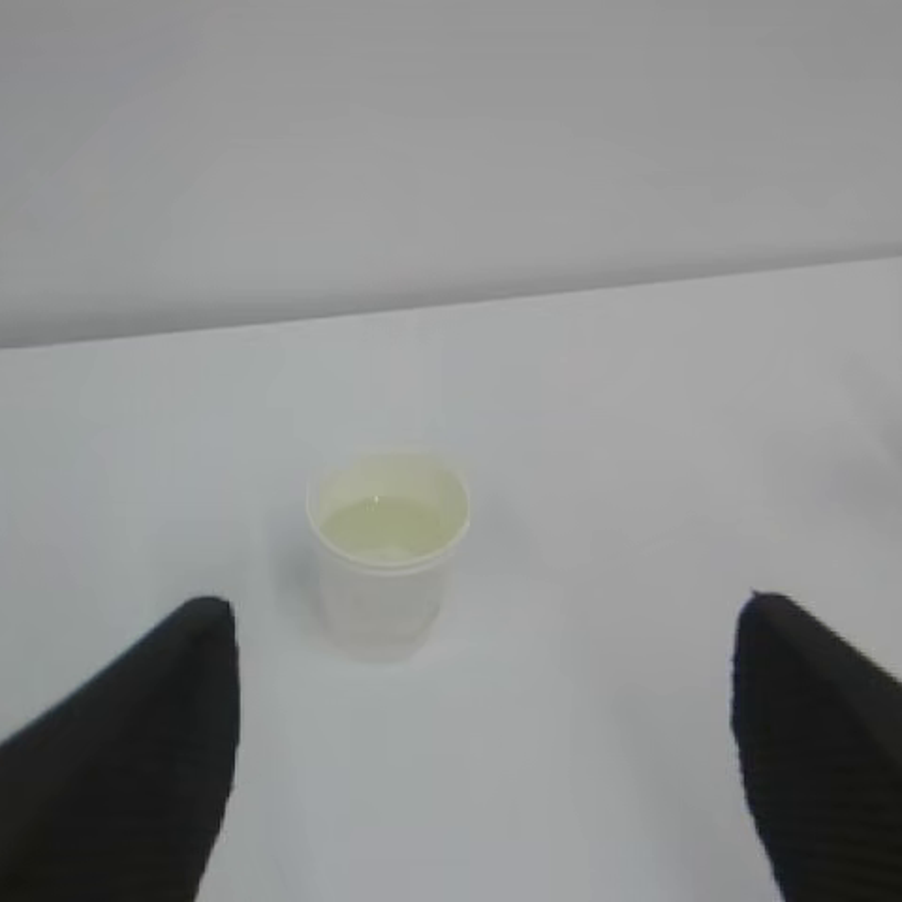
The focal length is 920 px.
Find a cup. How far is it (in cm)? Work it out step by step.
Location: (388, 517)
Edge pixels: (380, 453), (407, 656)
Size in pixels = sqrt((407 - 380)**2 + (656 - 453)**2) = 205 px
True size ~ 9.7 cm
Distance from the camera = focal length * true size / size in pixels = 920 * 9.7 / 205 = 43.5 cm
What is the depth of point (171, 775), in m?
0.093
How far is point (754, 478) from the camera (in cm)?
57.0
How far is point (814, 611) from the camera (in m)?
0.497
